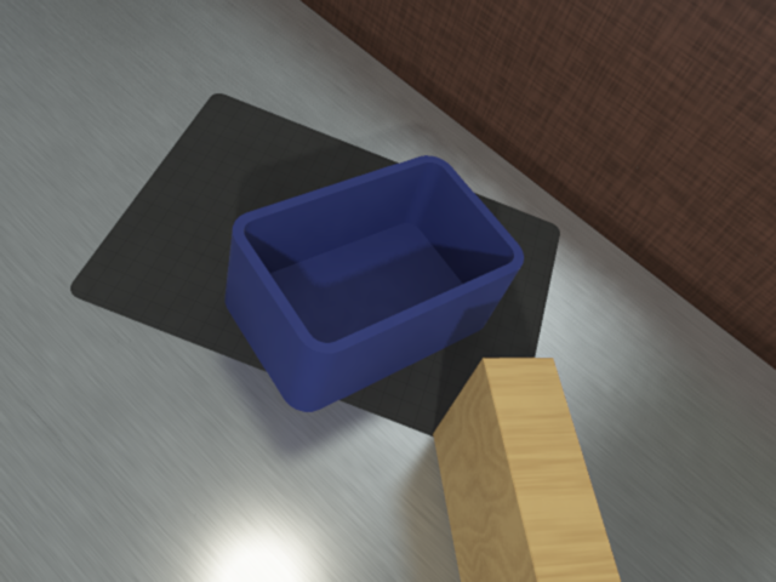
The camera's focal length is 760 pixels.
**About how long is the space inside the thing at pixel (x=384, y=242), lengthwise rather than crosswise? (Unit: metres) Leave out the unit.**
0.186

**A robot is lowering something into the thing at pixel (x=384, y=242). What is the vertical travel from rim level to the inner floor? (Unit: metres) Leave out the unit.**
0.079

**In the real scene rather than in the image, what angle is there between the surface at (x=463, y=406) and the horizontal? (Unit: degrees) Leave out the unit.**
90

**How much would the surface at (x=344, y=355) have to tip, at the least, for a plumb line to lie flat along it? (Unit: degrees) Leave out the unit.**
1

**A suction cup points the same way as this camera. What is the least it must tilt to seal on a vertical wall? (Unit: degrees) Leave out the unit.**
52

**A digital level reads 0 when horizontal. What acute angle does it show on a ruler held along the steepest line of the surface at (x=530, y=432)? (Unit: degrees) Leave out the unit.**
0

